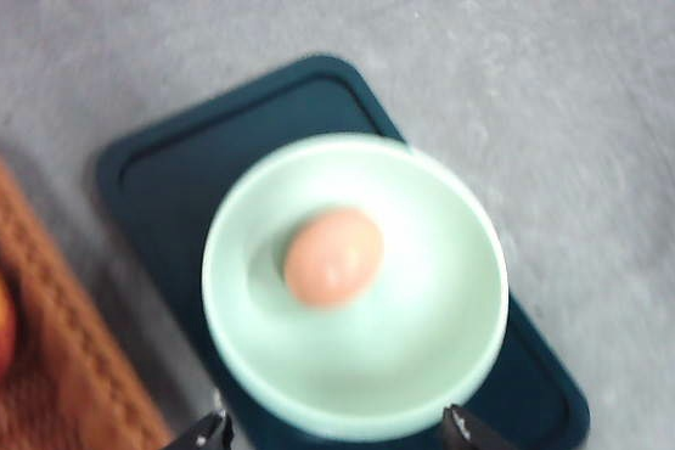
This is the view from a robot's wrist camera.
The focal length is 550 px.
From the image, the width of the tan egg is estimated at 2in.
